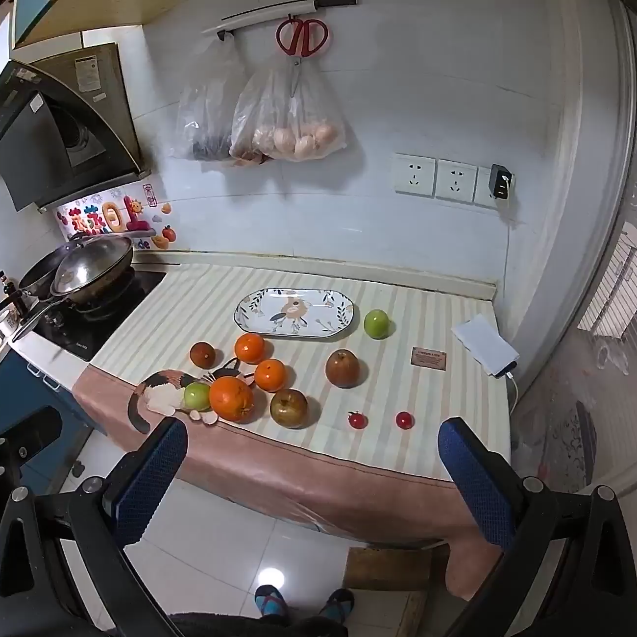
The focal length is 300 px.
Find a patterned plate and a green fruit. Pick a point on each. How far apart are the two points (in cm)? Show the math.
Patterned plate: at (272, 310), depth ≈ 72.5 cm
Green fruit: at (376, 321), depth ≈ 61.1 cm
Difference in the image plane ≈ 22.8 cm
Depth difference = 72.5 − 61.1 = 11.4 cm
Distance = √(difference in the image plane² + depth difference²) = √(22.8² + 11.4²) = 25.5 cm
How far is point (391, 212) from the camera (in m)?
0.643
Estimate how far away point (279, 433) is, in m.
0.504
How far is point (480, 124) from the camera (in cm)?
42.1
